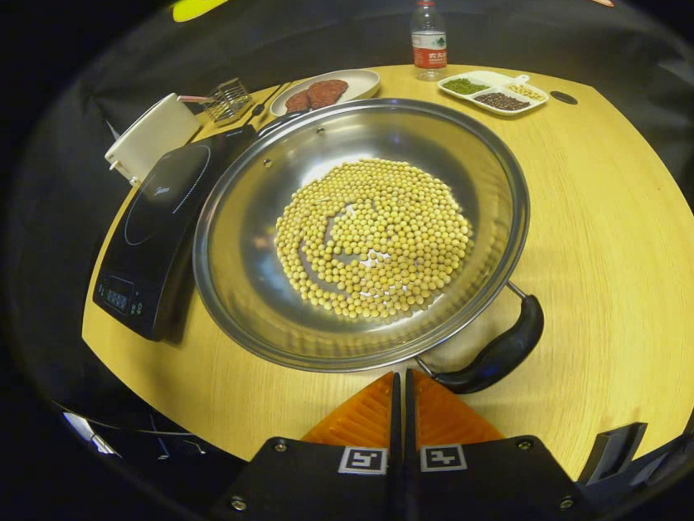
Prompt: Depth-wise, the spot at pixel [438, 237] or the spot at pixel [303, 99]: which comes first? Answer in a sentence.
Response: Looking at the spot at pixel [438, 237] and the spot at pixel [303, 99], the camera sits closer to the spot at pixel [438, 237].

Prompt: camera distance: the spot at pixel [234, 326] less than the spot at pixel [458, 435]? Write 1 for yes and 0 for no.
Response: 0

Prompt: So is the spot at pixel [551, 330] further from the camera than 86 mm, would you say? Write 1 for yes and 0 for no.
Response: 1

